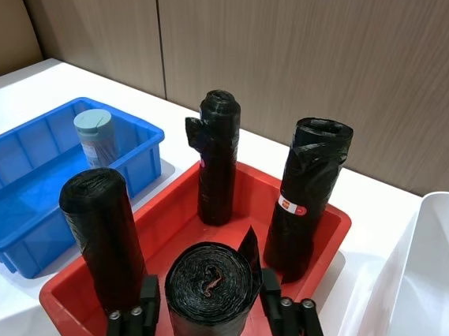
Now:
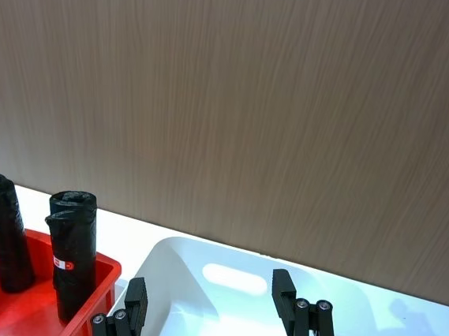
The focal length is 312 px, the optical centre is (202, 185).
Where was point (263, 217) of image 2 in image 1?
out of view
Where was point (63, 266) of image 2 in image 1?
[293, 210]
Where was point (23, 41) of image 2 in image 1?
out of view
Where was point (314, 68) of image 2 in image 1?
out of view
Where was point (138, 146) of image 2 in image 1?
[362, 68]
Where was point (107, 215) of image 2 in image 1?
hidden
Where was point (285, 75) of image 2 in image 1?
out of view
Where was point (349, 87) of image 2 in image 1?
out of view
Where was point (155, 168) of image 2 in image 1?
[377, 99]
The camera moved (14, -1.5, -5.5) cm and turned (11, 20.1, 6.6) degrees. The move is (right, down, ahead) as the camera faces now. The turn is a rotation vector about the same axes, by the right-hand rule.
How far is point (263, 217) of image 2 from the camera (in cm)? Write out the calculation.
In image 1: out of view, so can't triangulate
Depth by eye: about 49.9 cm
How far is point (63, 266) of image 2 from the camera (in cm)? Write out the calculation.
In image 1: (293, 210)
Lens distortion: small
With the camera's turn undone = (293, 210) rotated by (-11, -20.1, -6.6) degrees = (188, 266)
Shift in x = 188 - 63 = 125 px
Pixels from centre = 188 - 202 = -14 px
Depth = (focal length * move right - pixels from centre * move ahead) / shift = (312 * 14 - (-14) * (-5.5)) / 125 = (4368 - 77) / 125 = 4291 / 125 = 34.3 cm
